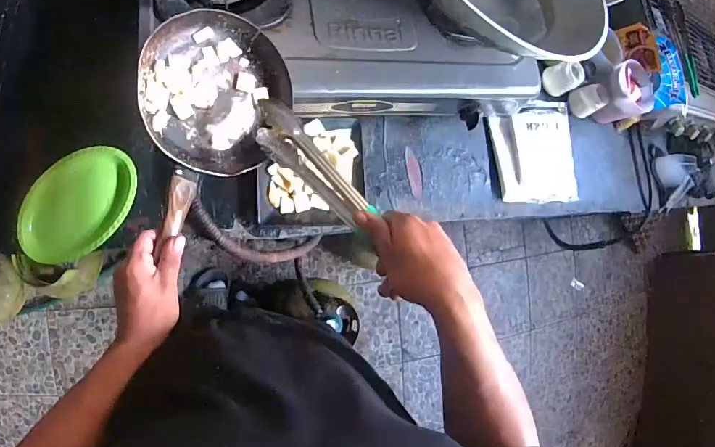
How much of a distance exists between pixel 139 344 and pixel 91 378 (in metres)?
0.067

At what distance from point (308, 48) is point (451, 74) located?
0.848 ft

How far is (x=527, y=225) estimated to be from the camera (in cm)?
172.2

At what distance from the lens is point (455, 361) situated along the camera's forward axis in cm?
41.1

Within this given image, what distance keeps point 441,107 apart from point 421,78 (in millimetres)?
89

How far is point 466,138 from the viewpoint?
91.8 cm

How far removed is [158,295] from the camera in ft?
1.450

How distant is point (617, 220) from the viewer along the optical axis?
195.0cm

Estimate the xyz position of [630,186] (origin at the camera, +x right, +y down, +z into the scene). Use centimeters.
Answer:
(81.3, -9.8, 113.0)

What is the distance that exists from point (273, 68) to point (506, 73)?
449 mm

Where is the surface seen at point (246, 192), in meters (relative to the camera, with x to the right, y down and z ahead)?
(-0.192, -0.054, 0.756)

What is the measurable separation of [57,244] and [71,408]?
39.2cm

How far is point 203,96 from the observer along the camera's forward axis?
0.549 metres

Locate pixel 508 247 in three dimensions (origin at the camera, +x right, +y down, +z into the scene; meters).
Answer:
(0.611, 0.096, 1.721)

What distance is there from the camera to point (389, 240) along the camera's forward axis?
17.77 inches

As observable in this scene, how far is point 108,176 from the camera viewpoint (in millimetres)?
663

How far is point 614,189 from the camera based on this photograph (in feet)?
3.637

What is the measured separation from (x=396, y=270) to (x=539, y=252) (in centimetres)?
151.6
